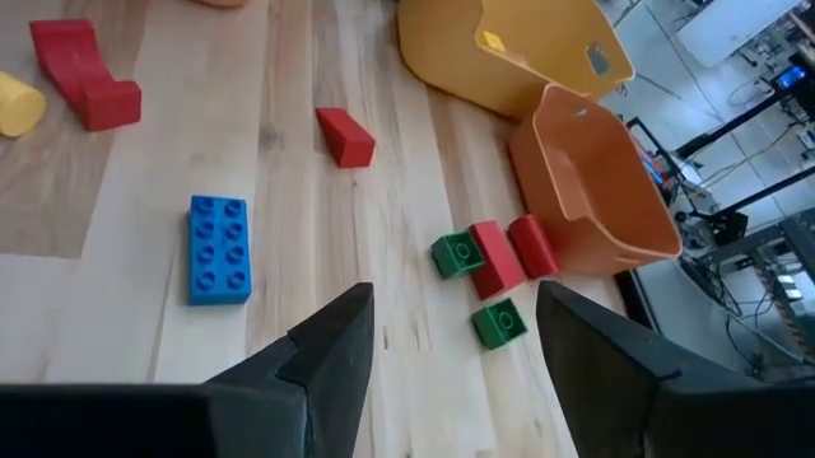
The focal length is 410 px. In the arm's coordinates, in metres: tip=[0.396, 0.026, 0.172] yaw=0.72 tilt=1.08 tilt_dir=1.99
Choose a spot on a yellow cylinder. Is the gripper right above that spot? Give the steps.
Yellow cylinder: pixel (21, 97)
Spot straight below the gripper: (283, 425)
Offset right in the image ≈ -0.176 m
Offset up in the image ≈ 0.134 m
Image right, in the arm's axes = (cos(yaw), sin(yaw)) = (cos(0.72), sin(0.72)) = (0.752, 0.659)
Image up, in the arm's axes = (-sin(yaw), cos(yaw)) = (-0.659, 0.752)
Move = offset right · image right + offset up · image up = -0.176 · (0.752, 0.659) + 0.134 · (-0.659, 0.752) = (-0.221, -0.015) m
Goal = tip + move = (0.396, 0.026) + (-0.221, -0.015) = (0.175, 0.011) m
Length of the move = √((-0.221)² + (-0.015)²) = 0.222 m
Lined up (within 0.02 m)? 0.222 ≥ 0.02, so no
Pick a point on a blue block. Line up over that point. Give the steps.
Blue block: pixel (219, 228)
Spot straight below the gripper: (283, 425)
Offset right in the image ≈ -0.064 m
Offset up in the image ≈ 0.099 m
Image right, in the arm's axes = (cos(yaw), sin(yaw)) = (cos(0.72), sin(0.72)) = (0.752, 0.659)
Image up, in the arm's axes = (-sin(yaw), cos(yaw)) = (-0.659, 0.752)
Move = offset right · image right + offset up · image up = -0.064 · (0.752, 0.659) + 0.099 · (-0.659, 0.752) = (-0.113, 0.032) m
Goal = tip + move = (0.396, 0.026) + (-0.113, 0.032) = (0.283, 0.058) m
Length of the move = √((-0.113)² + 0.032²) = 0.117 m
Lined up already (within 0.02 m)? 0.117 ≥ 0.02, so no
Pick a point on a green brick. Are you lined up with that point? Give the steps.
Green brick: pixel (499, 325)
Spot straight below the gripper: (283, 425)
Offset right in the image ≈ 0.150 m
Offset up in the image ≈ 0.085 m
Image right, in the arm's axes = (cos(yaw), sin(yaw)) = (cos(0.72), sin(0.72)) = (0.752, 0.659)
Image up, in the arm's axes = (-sin(yaw), cos(yaw)) = (-0.659, 0.752)
Move = offset right · image right + offset up · image up = 0.150 · (0.752, 0.659) + 0.085 · (-0.659, 0.752) = (0.057, 0.163) m
Goal = tip + move = (0.396, 0.026) + (0.057, 0.163) = (0.453, 0.189) m
Length of the move = √(0.057² + 0.163²) = 0.173 m
Lined up (within 0.02 m)? 0.173 ≥ 0.02, so no
